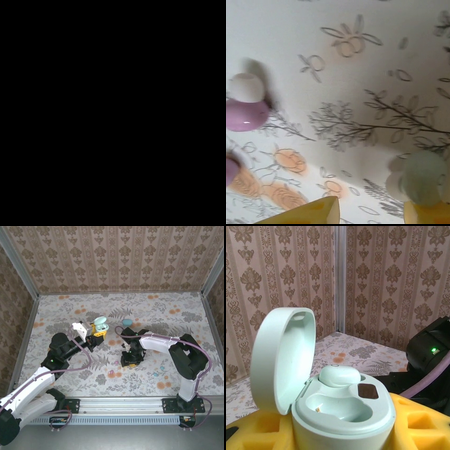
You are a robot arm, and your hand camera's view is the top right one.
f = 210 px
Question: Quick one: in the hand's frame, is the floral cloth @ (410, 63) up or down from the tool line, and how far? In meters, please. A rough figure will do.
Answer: up by 0.06 m

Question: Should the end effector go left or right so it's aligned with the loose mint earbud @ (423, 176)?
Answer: right

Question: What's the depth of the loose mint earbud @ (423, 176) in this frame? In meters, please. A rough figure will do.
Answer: 0.07 m

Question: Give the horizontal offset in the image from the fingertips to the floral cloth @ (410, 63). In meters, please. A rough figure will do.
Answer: right by 0.01 m

